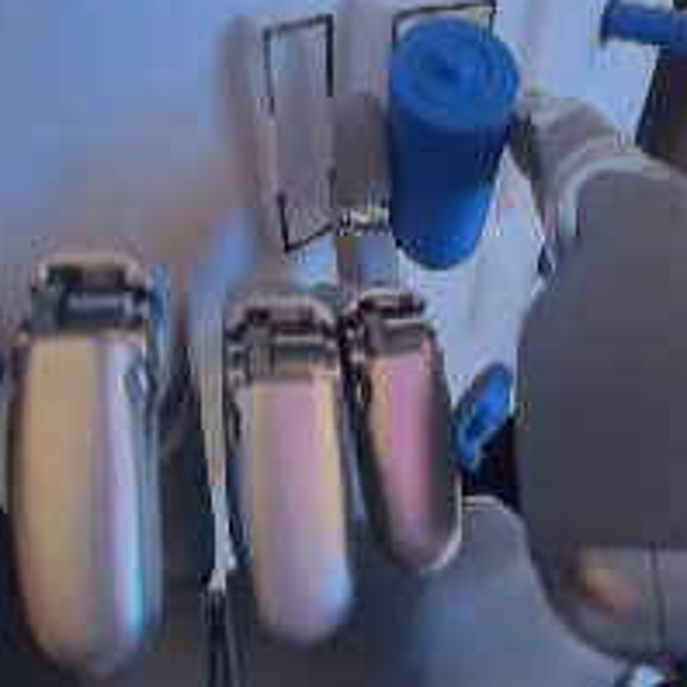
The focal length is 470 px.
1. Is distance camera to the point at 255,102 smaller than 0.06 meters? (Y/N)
N
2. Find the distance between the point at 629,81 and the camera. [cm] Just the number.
22.4
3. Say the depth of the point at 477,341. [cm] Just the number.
27.9
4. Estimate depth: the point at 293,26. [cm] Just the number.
10.7
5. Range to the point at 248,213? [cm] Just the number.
13.2
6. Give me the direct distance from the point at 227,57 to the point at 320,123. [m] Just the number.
0.034
